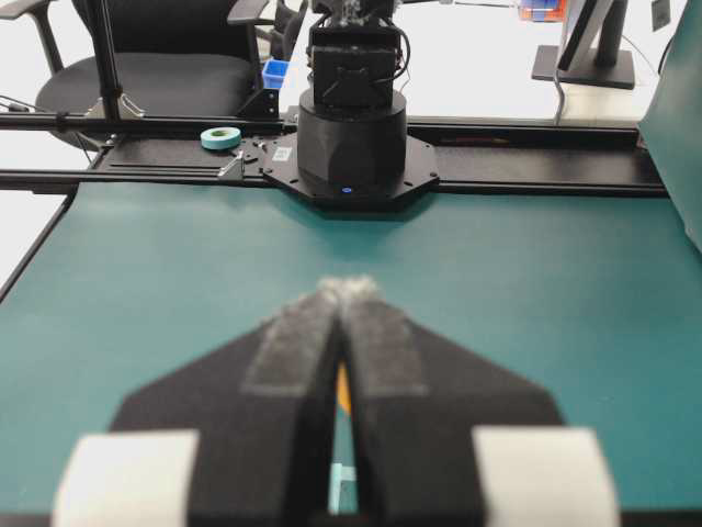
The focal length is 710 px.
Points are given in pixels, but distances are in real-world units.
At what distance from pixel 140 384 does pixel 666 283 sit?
0.698 metres

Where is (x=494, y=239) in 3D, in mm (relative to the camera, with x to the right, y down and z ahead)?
(160, -37, 775)

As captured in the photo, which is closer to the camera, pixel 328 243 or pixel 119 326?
pixel 119 326

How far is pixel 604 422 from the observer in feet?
0.269

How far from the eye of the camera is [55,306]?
65.8cm

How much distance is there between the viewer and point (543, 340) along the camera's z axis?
0.622 metres

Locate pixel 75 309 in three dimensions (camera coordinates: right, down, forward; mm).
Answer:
(-250, 33, 656)

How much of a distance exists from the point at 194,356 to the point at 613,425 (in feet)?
0.191

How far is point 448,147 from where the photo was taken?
0.954 m

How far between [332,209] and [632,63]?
0.710 metres

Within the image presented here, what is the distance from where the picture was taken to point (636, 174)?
88.7 cm

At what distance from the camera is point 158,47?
1.993m

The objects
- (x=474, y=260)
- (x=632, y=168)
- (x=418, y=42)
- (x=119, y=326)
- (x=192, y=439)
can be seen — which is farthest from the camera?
(x=418, y=42)

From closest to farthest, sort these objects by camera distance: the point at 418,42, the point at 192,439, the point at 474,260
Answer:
the point at 192,439, the point at 474,260, the point at 418,42

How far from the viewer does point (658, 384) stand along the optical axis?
57.4 centimetres

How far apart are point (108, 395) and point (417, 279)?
62.4cm

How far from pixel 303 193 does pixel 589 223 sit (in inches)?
12.87

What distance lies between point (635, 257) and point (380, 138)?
0.973ft

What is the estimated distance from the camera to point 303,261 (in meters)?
0.731

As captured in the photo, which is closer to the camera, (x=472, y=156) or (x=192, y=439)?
(x=192, y=439)

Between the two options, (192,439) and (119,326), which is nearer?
(192,439)

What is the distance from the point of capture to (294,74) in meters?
1.101

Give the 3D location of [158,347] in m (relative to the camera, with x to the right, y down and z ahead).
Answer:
(-0.160, 0.063, 0.607)
